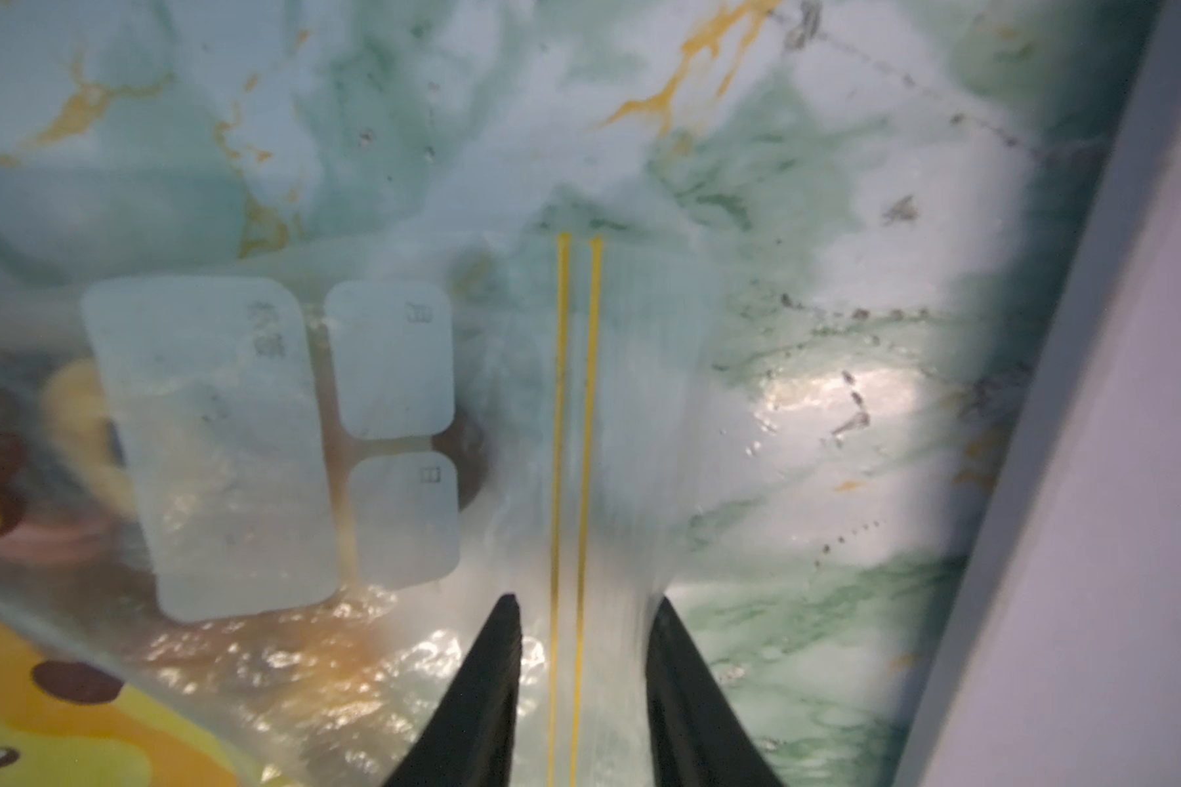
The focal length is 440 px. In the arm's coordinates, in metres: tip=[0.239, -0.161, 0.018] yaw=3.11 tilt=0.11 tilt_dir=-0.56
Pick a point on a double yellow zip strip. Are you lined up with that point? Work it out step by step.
Double yellow zip strip: pixel (566, 239)
Going straight down, the gripper lands at: (574, 595)
Offset right in the picture ≈ -0.001 m
Offset up in the picture ≈ 0.073 m
Picture right, in the arm's axes = (cos(yaw), sin(yaw)) = (cos(3.11), sin(3.11)) = (-1.000, 0.032)
Picture up, in the arm's axes = (-sin(yaw), cos(yaw)) = (-0.032, -1.000)
Move = offset right · picture right + offset up · picture up = -0.001 · (-1.000, 0.032) + 0.073 · (-0.032, -1.000) = (-0.001, -0.073) m
Target = tip + move = (0.239, -0.161) + (-0.001, -0.073) = (0.238, -0.234) m
Distance to move = √((-0.001)² + (-0.073)²) = 0.073 m
Lined up (within 0.02 m)? 0.073 ≥ 0.02, so no
